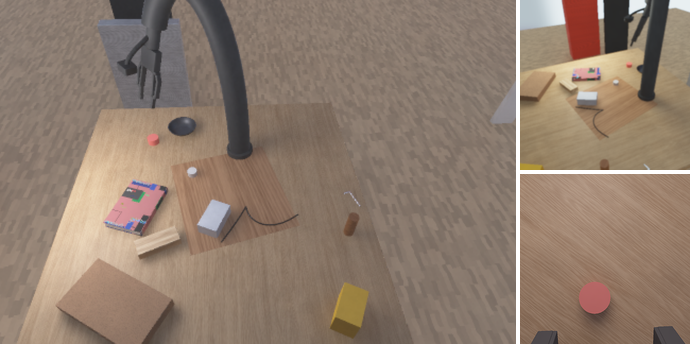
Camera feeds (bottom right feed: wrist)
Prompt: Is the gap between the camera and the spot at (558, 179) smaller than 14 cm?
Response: no

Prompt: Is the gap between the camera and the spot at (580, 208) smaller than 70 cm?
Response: yes

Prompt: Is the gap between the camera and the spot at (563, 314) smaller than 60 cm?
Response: yes

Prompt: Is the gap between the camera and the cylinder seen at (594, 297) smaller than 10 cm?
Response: no

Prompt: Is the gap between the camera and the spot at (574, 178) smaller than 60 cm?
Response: yes

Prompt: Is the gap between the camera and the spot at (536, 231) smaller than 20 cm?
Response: no

